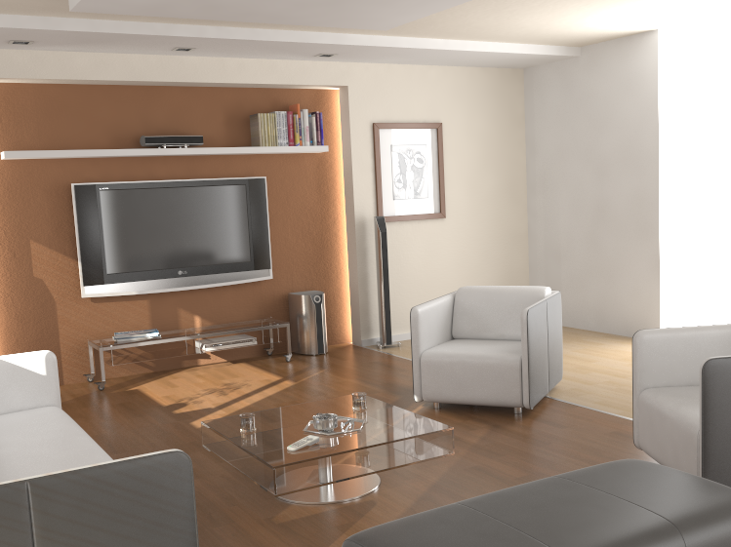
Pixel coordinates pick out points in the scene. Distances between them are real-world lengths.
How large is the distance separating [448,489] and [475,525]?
134 centimetres

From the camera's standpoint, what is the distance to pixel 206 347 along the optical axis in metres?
6.95

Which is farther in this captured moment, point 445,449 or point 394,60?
point 394,60

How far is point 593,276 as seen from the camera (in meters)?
7.92

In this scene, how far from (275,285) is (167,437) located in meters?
2.67

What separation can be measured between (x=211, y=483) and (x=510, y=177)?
5184mm

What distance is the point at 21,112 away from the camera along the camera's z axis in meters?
6.56

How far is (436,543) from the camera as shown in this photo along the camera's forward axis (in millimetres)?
2555

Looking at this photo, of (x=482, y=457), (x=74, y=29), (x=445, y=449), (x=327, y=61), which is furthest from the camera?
(x=327, y=61)

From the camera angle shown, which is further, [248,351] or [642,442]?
[248,351]

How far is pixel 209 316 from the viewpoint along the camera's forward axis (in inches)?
290

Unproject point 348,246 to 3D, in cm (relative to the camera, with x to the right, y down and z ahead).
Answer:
(-15, -25, 785)

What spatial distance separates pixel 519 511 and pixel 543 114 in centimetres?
616

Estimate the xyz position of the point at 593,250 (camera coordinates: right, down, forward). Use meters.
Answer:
(2.10, -0.21, 7.90)

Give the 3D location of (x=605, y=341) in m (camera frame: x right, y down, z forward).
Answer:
(2.08, 0.59, 7.43)

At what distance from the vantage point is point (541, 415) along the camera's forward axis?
517 cm

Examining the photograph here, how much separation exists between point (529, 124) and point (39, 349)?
494 cm

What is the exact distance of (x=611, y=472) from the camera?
3095 mm

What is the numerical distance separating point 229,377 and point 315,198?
191 centimetres

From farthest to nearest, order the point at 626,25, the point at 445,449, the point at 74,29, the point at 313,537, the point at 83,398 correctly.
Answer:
the point at 626,25
the point at 83,398
the point at 74,29
the point at 445,449
the point at 313,537

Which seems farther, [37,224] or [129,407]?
[37,224]

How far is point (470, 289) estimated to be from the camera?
19.4 feet

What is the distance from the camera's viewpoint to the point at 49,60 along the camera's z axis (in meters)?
6.40
